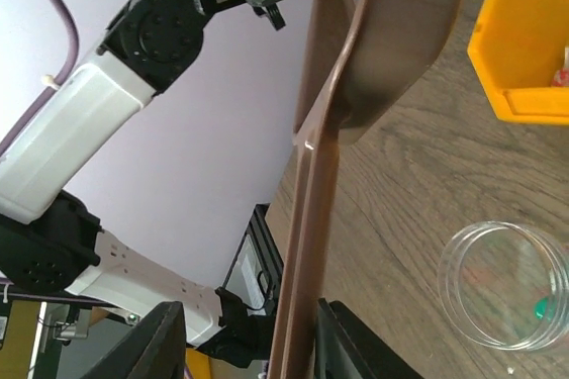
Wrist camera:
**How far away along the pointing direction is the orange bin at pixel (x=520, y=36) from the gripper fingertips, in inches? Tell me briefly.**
9.1in in the pointing direction.

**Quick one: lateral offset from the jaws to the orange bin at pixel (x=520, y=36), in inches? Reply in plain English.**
7.8in to the right to line up with the orange bin at pixel (x=520, y=36).

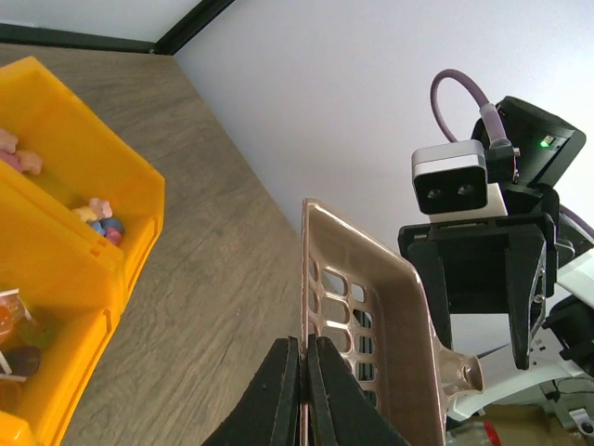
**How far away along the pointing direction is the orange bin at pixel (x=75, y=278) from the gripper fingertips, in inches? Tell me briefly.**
5.6in in the pointing direction.

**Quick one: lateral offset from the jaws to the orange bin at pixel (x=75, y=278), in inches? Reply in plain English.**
6.2in to the left to line up with the orange bin at pixel (x=75, y=278).

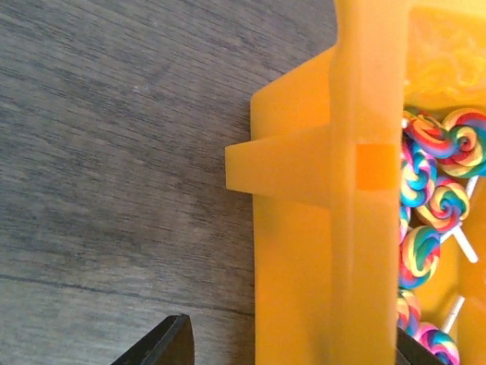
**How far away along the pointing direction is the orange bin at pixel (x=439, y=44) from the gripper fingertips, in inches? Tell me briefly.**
0.8in in the pointing direction.

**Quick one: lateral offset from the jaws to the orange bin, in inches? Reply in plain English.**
1.5in to the right to line up with the orange bin.

